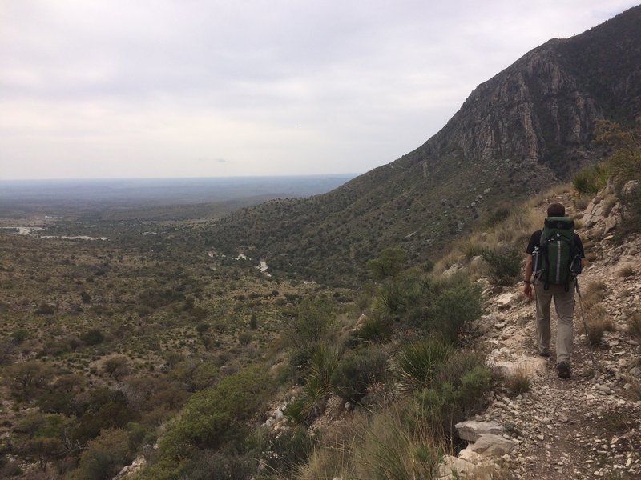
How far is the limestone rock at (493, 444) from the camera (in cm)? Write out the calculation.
Endpoints: (474, 442), (513, 448)
True size ≈ 34.3 cm
Apparent size = √((513 − 474)² + (448 − 442)²) = 39 px
Focal length ≈ 350 px
Depth = focal length × true size / apparent size = 350 × 34.3 / 39 = 307.8 cm
